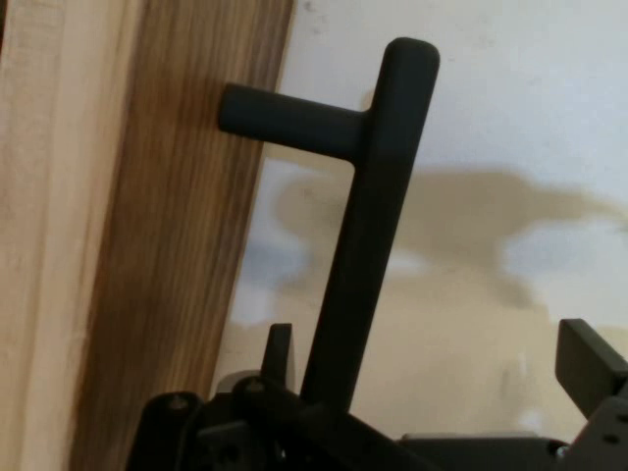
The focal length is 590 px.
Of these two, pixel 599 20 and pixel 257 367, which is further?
pixel 257 367

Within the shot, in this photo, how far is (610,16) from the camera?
0.681 ft

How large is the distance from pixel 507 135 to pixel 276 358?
0.127 m

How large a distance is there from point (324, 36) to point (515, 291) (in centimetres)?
12.2

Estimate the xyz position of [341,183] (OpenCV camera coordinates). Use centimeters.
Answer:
(1.1, -2.0, 23.4)

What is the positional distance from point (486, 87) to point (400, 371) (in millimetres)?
114

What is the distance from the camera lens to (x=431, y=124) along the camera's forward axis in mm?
225

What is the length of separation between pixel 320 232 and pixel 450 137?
0.203 ft

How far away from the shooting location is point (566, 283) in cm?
22.0

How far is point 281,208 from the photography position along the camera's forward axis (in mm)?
240

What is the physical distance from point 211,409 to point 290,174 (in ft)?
0.420

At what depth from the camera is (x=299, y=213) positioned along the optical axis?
239 millimetres

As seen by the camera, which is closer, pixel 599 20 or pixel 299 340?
pixel 599 20

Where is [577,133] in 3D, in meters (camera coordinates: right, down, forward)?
(0.094, -0.036, 0.214)

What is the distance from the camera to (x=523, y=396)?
0.747ft

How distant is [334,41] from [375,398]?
14.2 centimetres

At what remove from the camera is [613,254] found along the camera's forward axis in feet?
0.707

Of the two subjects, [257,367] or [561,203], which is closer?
[561,203]

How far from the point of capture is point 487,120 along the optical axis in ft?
0.722

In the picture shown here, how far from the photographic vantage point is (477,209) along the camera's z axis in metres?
0.224

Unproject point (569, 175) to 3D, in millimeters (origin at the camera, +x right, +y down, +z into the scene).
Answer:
(92, -22, 216)
